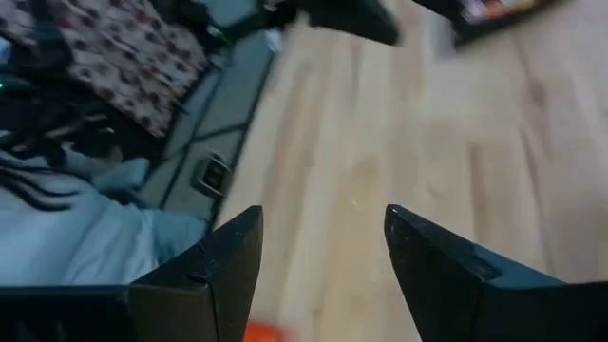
**Question:** distance camera pixel column 584, row 280
Tell me briefly.
**Answer:** Roughly 0.2 meters.

**Question:** Find the distance between pixel column 193, row 156 and the camera. Answer in a sentence.
**Answer:** Its depth is about 2.5 meters.

**Question:** What depth would a depth sensor at the camera report for pixel column 276, row 227? Tell me briefly.
**Answer:** 0.4 meters from the camera.

